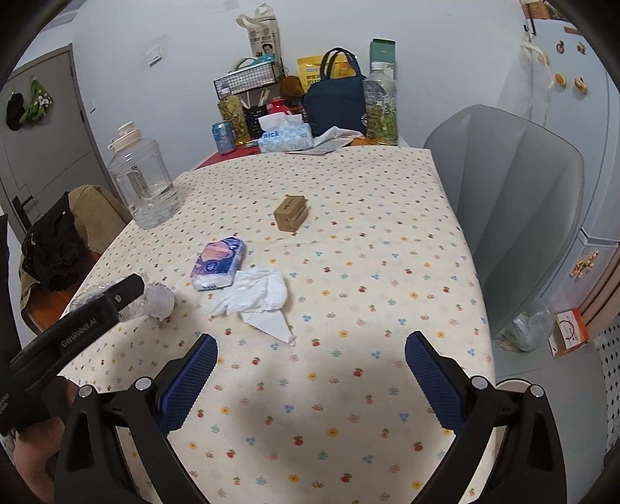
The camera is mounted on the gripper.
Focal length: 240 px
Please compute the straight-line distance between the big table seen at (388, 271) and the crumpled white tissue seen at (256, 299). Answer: My estimate is 5.5 in.
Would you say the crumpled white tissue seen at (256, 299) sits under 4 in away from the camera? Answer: No.
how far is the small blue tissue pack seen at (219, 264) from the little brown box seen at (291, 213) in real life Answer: Roughly 4.5 in.
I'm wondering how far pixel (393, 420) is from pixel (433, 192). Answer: Roughly 14.1 in.
